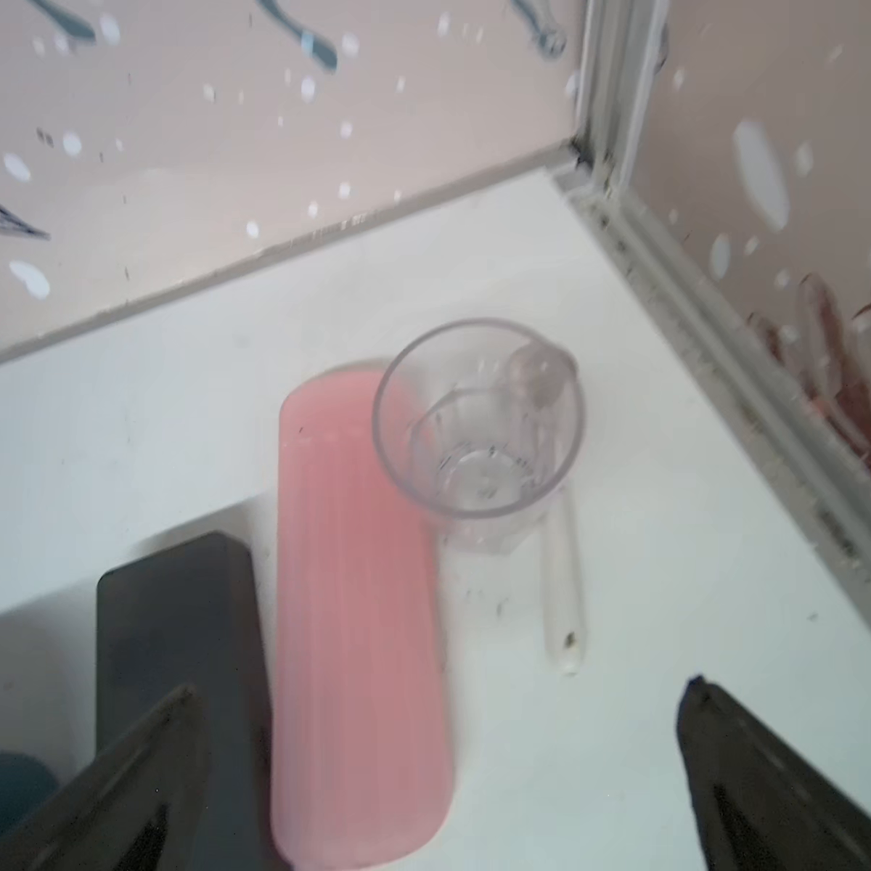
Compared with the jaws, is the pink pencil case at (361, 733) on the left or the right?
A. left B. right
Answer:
A.
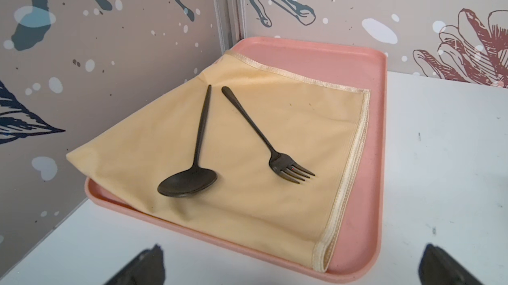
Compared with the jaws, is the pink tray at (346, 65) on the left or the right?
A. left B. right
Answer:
B.
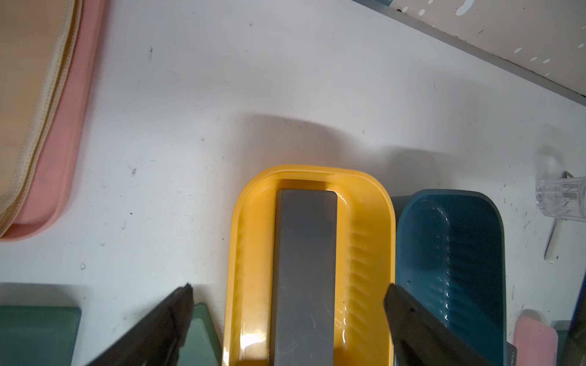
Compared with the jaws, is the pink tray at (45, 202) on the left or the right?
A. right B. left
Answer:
B.
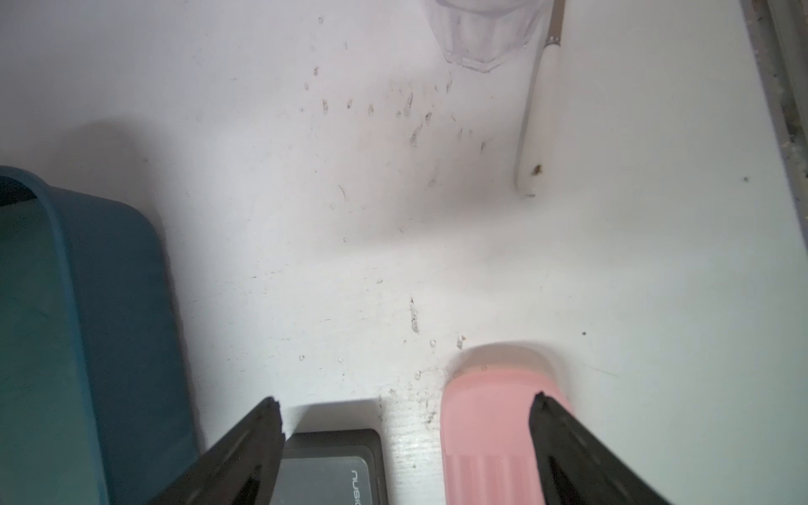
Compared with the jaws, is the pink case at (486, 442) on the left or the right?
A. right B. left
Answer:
A.
